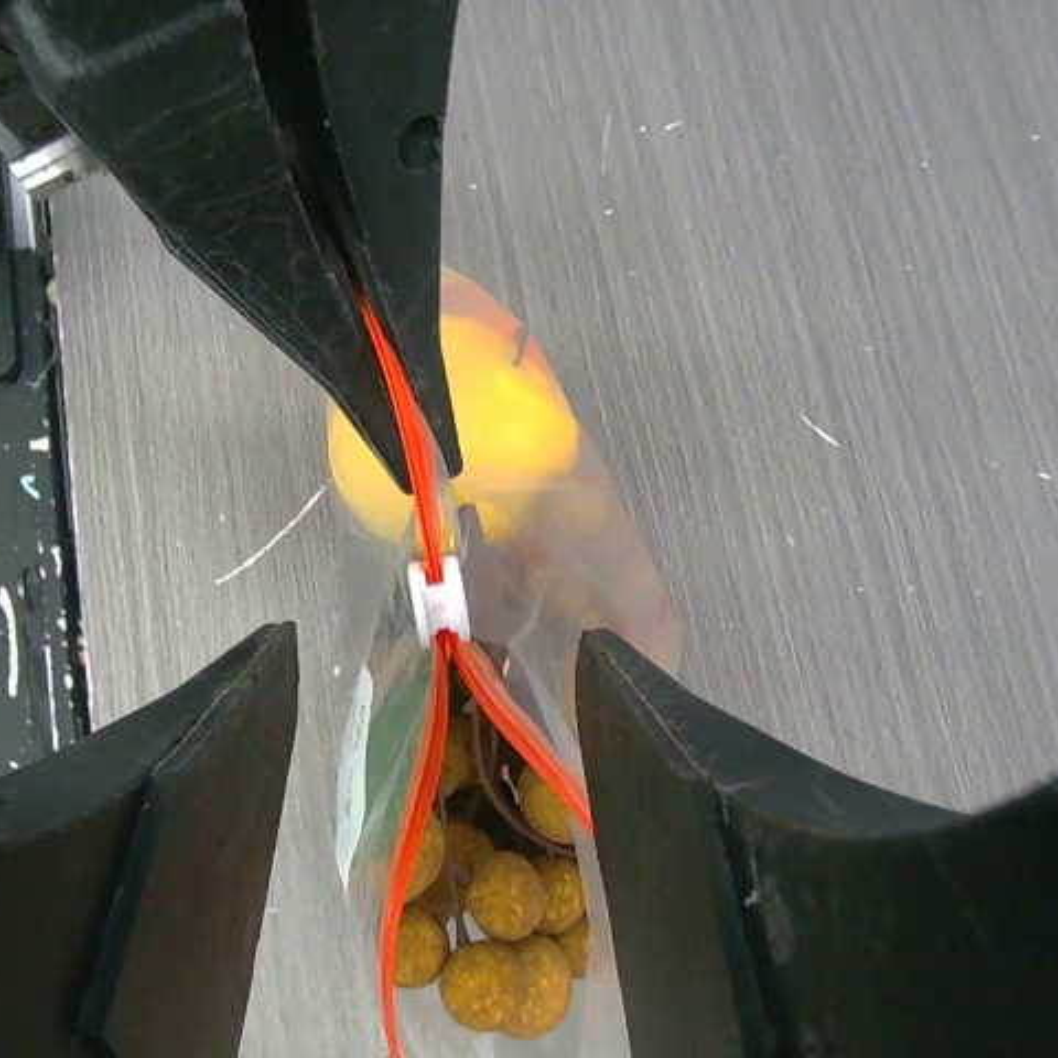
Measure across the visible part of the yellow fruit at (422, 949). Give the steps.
True span ≈ 1.9 cm
Endpoints: (422, 909), (422, 986)
Span in the image = 986 − 909 = 77 px
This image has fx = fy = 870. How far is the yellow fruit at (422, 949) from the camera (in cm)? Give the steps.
Distance = focal length × true span ÷ span in the image = 870 × 1.9 ÷ 77 = 21.5 cm
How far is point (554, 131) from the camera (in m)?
0.46
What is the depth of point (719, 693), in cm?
41.3
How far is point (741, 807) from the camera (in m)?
0.07
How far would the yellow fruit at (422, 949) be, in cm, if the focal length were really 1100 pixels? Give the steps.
Distance = focal length × true span ÷ span in the image = 1100 × 1.9 ÷ 77 = 27.1 cm
